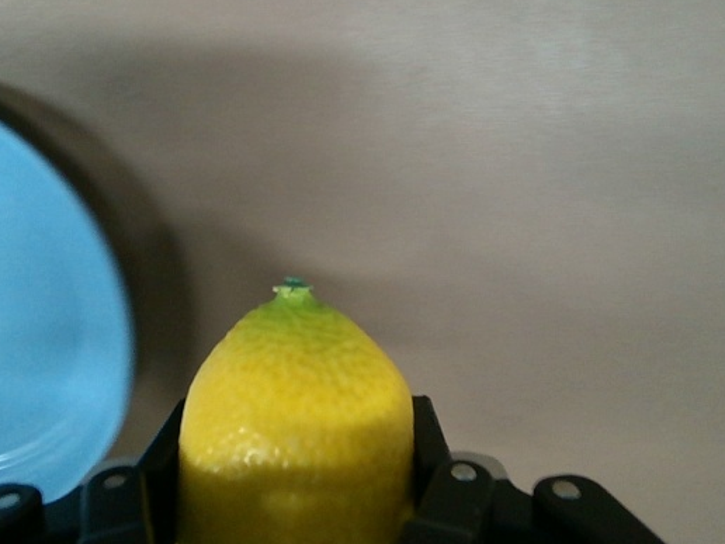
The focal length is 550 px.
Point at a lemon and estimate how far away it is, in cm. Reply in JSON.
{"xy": [295, 443], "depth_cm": 10.6}
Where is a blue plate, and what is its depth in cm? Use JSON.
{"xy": [10, 333], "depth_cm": 22.5}
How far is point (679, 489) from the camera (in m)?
0.254
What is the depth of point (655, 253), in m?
0.224
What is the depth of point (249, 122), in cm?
21.0
